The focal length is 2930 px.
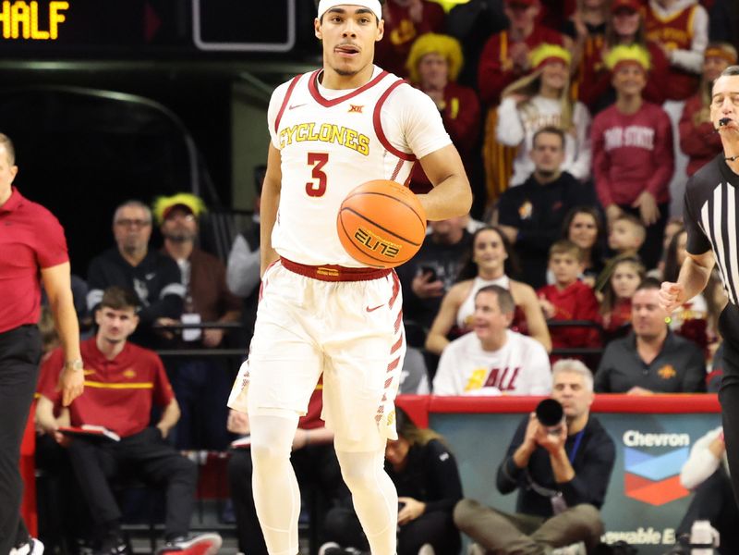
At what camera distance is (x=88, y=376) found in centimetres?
1748

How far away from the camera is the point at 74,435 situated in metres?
16.5

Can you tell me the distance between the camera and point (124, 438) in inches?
668

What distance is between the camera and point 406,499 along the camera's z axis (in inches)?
612

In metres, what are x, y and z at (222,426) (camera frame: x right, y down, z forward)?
(-0.96, 0.97, 19.12)

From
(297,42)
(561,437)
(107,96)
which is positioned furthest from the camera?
(107,96)

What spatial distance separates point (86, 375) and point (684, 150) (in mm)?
6372

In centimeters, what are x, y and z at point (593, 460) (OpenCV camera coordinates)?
(121, 99, 1584)

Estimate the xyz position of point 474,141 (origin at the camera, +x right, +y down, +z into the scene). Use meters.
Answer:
(0.83, -1.07, 23.20)

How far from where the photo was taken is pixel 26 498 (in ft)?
53.1

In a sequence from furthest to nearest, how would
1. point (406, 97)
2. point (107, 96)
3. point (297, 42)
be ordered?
point (107, 96) > point (297, 42) > point (406, 97)

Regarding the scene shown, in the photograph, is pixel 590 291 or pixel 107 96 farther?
pixel 107 96

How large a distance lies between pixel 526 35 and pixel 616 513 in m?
7.32

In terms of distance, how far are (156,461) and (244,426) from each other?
2.15 feet

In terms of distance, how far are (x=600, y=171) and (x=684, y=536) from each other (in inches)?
270

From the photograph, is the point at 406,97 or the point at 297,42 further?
the point at 297,42

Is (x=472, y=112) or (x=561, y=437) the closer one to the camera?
(x=561, y=437)

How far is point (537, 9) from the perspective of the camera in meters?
23.2

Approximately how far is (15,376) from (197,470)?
148 inches

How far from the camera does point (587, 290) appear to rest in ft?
64.9

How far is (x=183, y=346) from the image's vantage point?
19.8 m

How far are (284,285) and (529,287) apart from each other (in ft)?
26.7

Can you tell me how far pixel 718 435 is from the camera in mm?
15857
